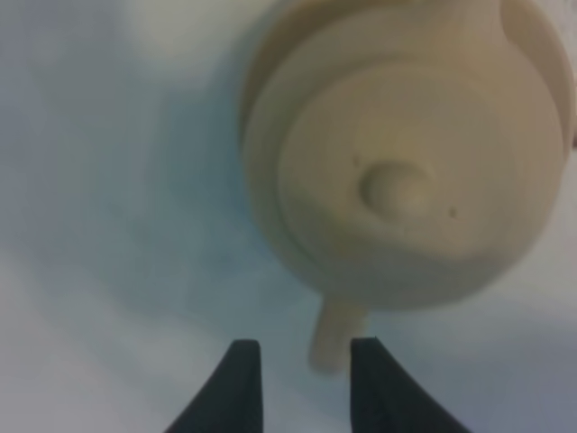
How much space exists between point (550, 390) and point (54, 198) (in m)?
0.209

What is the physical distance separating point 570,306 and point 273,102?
13.8cm

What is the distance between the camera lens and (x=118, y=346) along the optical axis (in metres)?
0.240

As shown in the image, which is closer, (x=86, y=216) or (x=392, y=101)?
(x=392, y=101)

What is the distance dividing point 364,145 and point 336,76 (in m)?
0.019

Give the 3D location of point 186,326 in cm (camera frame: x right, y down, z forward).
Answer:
(-4.2, 4.7, 22.9)

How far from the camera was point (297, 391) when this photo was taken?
233 mm

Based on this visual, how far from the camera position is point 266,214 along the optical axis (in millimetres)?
156

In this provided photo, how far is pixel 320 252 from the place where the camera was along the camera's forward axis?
146mm

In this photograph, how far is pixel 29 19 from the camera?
19.3 centimetres

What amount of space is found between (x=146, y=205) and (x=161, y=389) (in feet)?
0.287

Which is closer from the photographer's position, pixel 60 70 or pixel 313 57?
pixel 313 57

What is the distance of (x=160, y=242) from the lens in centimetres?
21.6

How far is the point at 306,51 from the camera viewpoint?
5.65 inches

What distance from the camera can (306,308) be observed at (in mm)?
218

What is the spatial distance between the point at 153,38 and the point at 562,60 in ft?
0.429

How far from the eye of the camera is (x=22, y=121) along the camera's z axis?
20.8 centimetres

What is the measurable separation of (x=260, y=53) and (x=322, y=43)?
0.041 meters

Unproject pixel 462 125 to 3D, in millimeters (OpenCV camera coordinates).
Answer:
(42, -21, 133)

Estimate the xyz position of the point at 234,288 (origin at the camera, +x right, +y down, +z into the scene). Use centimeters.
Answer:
(-2.1, 3.0, 21.8)

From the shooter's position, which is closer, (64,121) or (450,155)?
(450,155)
